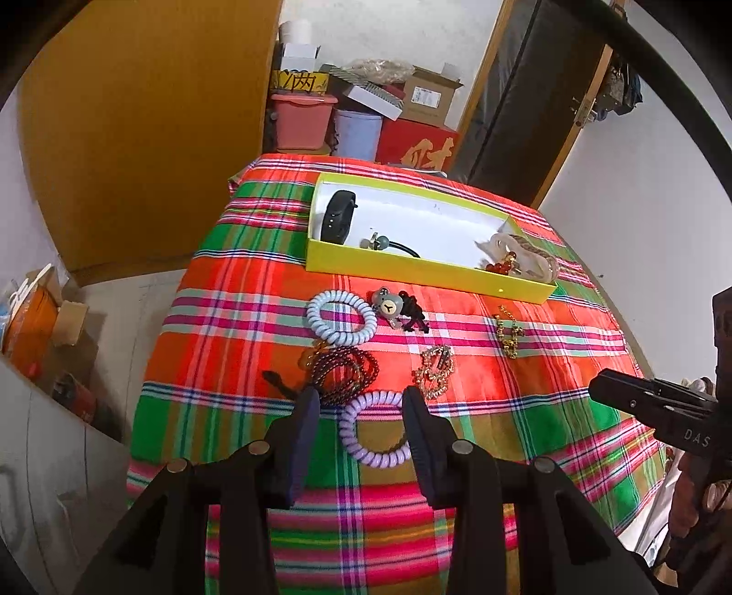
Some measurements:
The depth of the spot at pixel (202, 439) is 13.8 cm.
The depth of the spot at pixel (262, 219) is 27.5 cm.
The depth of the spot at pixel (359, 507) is 13.5 cm.
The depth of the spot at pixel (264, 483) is 6.5 cm.
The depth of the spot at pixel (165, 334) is 17.3 cm.
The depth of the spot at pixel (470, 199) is 43.4 cm.
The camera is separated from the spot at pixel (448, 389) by 19.8 cm.
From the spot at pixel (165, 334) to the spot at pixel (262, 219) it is 16.1 cm.
